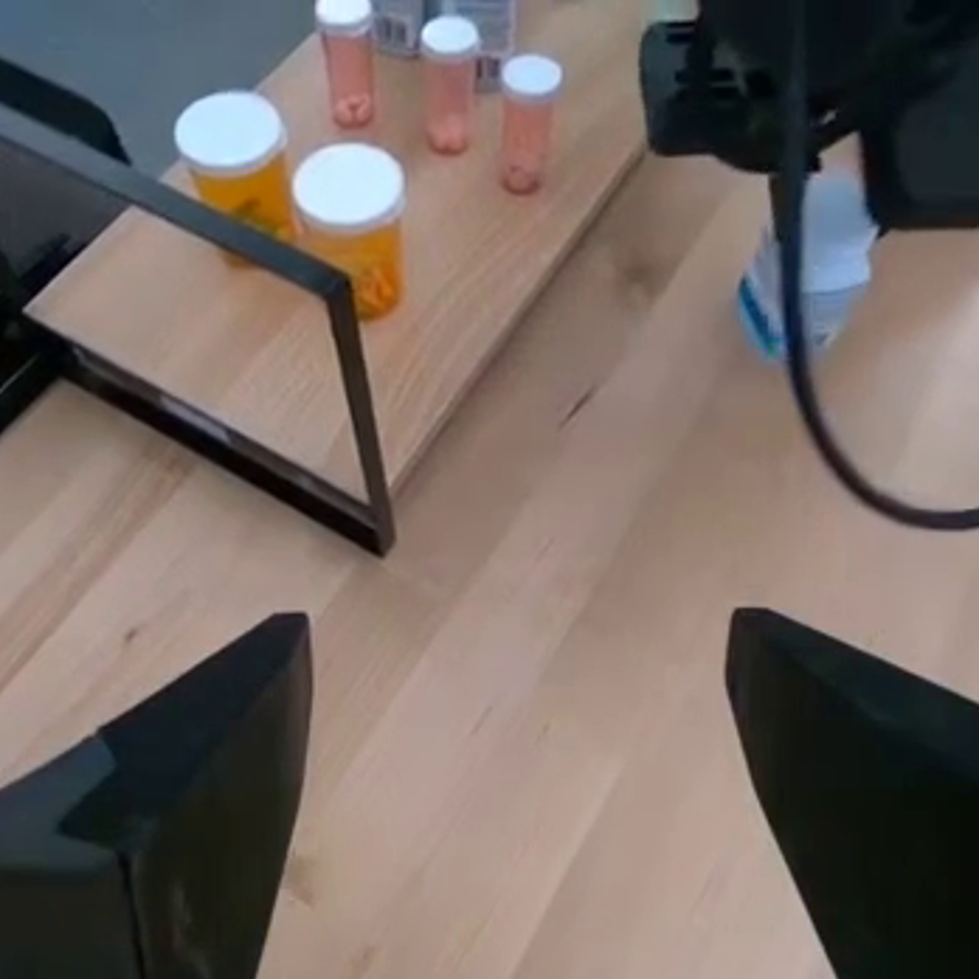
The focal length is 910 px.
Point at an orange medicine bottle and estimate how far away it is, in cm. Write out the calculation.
Pixel: (530, 71)
Edge pixels: (531, 54), (531, 189)
Size in pixels = 189 - 54 = 135 px
Real size: about 6.3 cm
Depth = focal length * real size / size in pixels = 910 * 6.3 / 135 = 42.5 cm
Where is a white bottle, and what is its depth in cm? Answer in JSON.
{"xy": [836, 220], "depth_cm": 39.1}
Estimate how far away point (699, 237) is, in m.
0.507
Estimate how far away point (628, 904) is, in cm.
34.6
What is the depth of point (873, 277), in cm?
49.4
